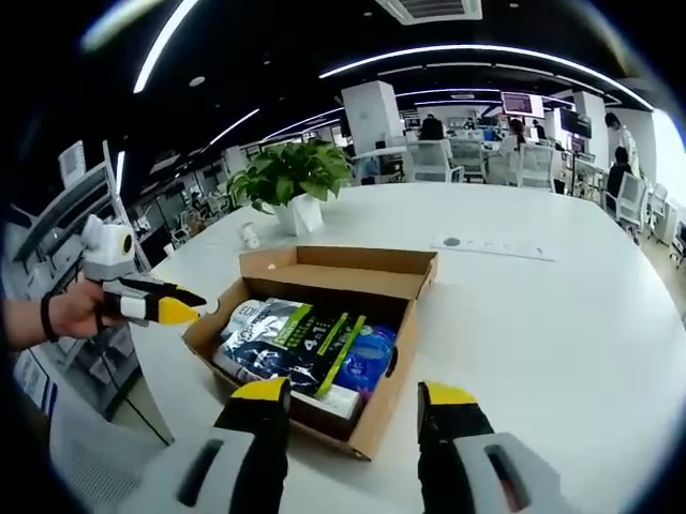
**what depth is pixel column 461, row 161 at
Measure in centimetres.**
247.1 cm

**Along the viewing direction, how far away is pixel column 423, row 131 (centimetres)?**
221.9 cm

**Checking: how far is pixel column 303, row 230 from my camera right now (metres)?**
0.698 m

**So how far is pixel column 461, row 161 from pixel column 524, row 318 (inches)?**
117.2 in

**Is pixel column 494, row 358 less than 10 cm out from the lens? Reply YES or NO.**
NO

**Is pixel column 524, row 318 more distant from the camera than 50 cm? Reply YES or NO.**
NO

